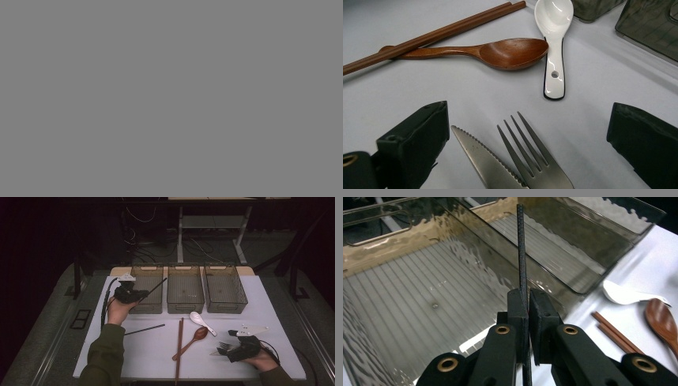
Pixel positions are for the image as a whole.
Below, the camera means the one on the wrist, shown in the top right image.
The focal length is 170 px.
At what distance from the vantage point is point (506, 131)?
128mm

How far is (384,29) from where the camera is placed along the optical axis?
0.229 m

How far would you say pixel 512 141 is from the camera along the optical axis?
0.404ft

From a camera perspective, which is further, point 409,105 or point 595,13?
point 595,13

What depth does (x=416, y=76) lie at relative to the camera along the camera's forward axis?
17.0cm

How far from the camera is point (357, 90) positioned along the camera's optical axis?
6.62 inches

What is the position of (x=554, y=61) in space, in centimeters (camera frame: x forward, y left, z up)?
(15.3, -3.9, 3.0)

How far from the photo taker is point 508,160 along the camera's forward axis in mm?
116

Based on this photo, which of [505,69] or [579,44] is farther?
[579,44]

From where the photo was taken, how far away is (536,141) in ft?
0.392

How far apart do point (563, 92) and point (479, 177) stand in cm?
8.9

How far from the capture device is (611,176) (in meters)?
0.105

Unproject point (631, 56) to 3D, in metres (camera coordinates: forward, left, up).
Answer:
(0.160, -0.114, 0.036)

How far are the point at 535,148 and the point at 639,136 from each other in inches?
2.53

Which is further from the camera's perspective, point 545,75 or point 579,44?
point 579,44

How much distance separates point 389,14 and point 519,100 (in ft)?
0.817

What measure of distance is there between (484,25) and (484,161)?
163 mm
